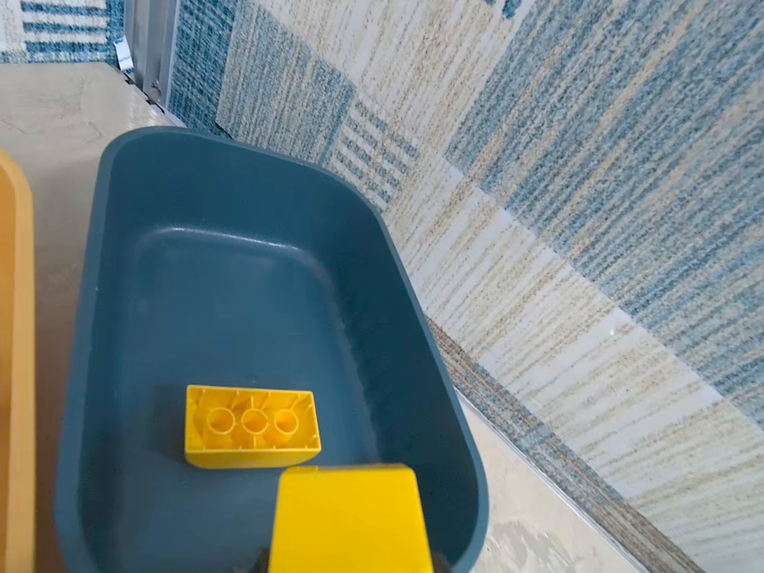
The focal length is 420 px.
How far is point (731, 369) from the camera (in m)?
0.26
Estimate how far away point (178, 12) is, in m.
0.39
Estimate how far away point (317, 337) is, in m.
0.28
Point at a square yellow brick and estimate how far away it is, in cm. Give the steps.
Position in the image: (349, 561)
Endpoints: (269, 570), (431, 566)
Apparent size = √((431 − 269)² + (570 − 566)²) = 162 px
Actual size ≈ 3.1 cm
Distance from the camera = focal length × actual size ÷ apparent size = 420 × 3.1 ÷ 162 = 8.0 cm
